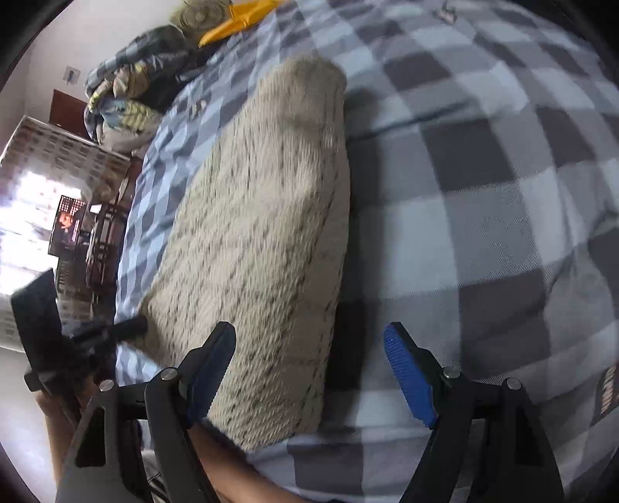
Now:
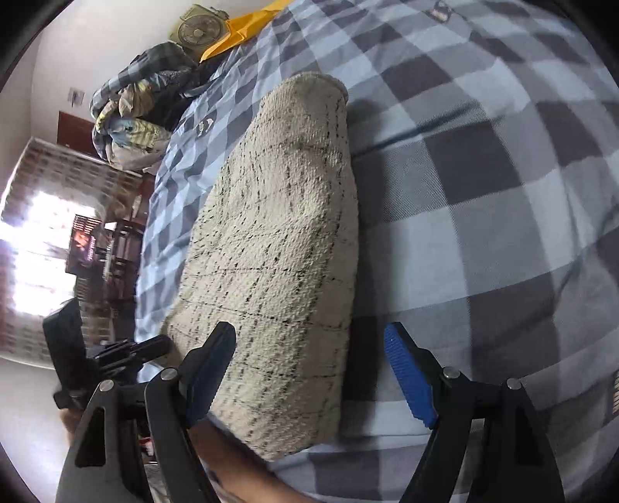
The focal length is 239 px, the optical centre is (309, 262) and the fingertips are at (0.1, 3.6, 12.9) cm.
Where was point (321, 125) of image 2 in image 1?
[319, 105]
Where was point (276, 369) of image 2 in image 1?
[258, 351]
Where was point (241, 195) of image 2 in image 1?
[231, 172]
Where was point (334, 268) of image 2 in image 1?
[324, 246]
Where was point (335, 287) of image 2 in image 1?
[324, 265]
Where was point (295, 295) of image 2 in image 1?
[282, 272]
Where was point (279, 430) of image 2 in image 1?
[259, 418]
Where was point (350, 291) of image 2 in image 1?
[339, 273]
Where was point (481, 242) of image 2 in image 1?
[474, 232]
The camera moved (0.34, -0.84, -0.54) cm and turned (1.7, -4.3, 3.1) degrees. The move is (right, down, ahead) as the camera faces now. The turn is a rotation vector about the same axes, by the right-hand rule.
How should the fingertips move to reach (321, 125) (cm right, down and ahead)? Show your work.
Match in image 1: (319, 105)
Lens distortion: too large to triangulate
Depth ≈ 16.7 cm
Right of the camera ≈ 0.9 cm
Down from the camera ≈ -10.9 cm
Offset = (right, down, depth) - fingertips = (0.9, -10.9, 16.7) - (0.1, 3.6, 12.9) = (0.8, -14.5, 3.8) cm
Would closing now pinch that exact spot? no
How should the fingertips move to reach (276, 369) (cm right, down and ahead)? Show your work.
Match in image 1: (258, 351)
Lens distortion: small
Corrected for the turn = (258, 351) rotated by (-1.7, 4.3, -3.1) degrees = (281, 360)
Shift in y = 360 - 369 = -9 px, too small to triangulate
Depth ≈ 13.0 cm
Right of the camera ≈ -2.0 cm
Down from the camera ≈ 6.3 cm
Offset = (right, down, depth) - fingertips = (-2.0, 6.3, 13.0) - (0.1, 3.6, 12.9) = (-2.1, 2.7, 0.1) cm
Would closing now pinch that exact spot? no
